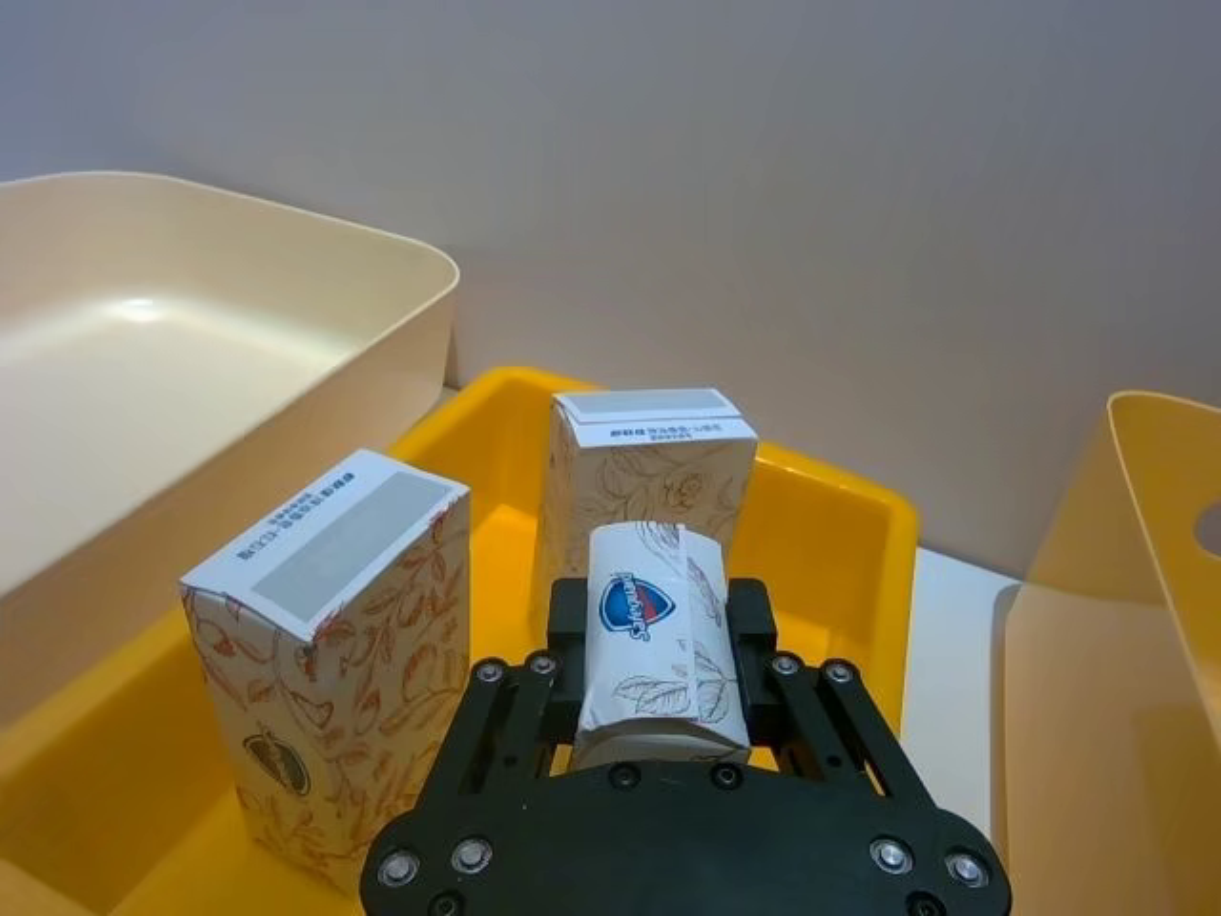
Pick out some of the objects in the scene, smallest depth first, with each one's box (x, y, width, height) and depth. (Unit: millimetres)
1. floral cardboard box: [181, 450, 288, 443]; 151 mm
2. yellow plastic bin: [0, 368, 918, 548]; 175 mm
3. yellow plastic bin: [996, 393, 225, 523]; 203 mm
4. floral cardboard box: [530, 389, 227, 248]; 231 mm
5. beige plastic bin: [0, 172, 458, 557]; 416 mm

